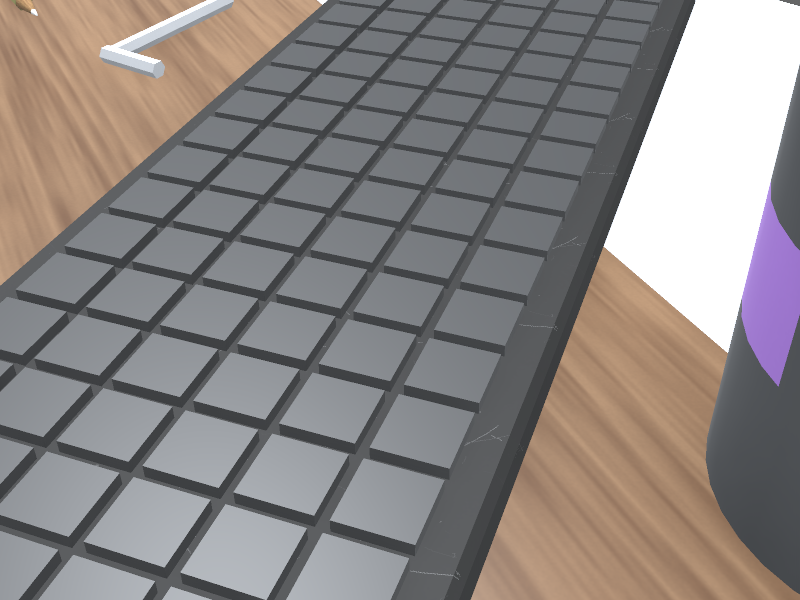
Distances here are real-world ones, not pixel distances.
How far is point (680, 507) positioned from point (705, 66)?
0.218 metres

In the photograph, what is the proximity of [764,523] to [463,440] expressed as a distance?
0.056 m

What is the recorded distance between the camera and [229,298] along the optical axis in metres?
0.232

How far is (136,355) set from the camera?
0.710ft

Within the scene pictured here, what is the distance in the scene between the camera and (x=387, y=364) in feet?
0.701

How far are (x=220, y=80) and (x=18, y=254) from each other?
115 millimetres

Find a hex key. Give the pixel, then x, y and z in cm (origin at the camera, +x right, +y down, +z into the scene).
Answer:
(155, 35), at (-9.2, -9.9, 38.5)

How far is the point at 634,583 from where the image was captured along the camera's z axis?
19.0 centimetres

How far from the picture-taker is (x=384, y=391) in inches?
8.16

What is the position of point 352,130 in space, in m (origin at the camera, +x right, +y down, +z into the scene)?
(-0.014, -0.049, 0.296)

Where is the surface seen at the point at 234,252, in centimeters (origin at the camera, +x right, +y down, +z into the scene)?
(-4.0, -1.1, 24.7)

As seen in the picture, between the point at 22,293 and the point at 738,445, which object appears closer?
the point at 738,445

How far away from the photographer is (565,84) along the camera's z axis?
12.88 inches

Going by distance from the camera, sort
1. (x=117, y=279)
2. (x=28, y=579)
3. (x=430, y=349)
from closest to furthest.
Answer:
(x=28, y=579) → (x=430, y=349) → (x=117, y=279)

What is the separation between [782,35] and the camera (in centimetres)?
39.6

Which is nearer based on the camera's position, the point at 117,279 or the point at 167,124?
the point at 117,279

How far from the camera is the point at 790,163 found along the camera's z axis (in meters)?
0.160

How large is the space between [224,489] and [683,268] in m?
0.143
